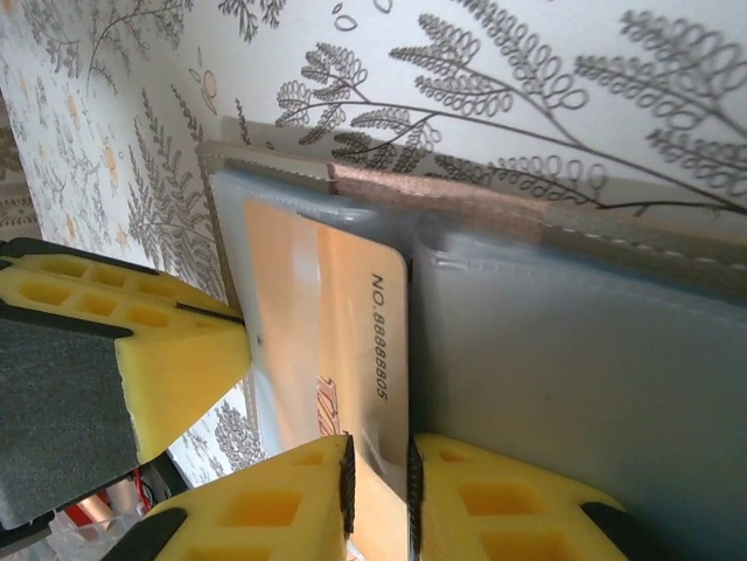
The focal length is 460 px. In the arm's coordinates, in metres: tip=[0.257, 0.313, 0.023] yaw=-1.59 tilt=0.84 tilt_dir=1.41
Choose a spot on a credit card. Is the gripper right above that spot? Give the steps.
Credit card: at (350, 316)
Going straight down, the gripper lands at: (384, 453)
Gap right in the image ~ -0.008 m
Gap up in the image ~ 0.029 m
Image right, in the arm's axes = (cos(yaw), sin(yaw)) = (cos(-1.59), sin(-1.59)) = (-0.019, -1.000)
Image up, in the arm's axes = (-sin(yaw), cos(yaw)) = (1.000, -0.019)
Move = gap right * image right + gap up * image up = -0.008 * (-0.019, -1.000) + 0.029 * (1.000, -0.019) = (0.029, 0.007) m
New position = tip + move = (0.257, 0.313) + (0.029, 0.007) = (0.286, 0.320) m
Distance to move = sqrt(0.029**2 + 0.007**2) = 0.030 m
Lined up (within 0.02 m)? 0.030 >= 0.02, so no
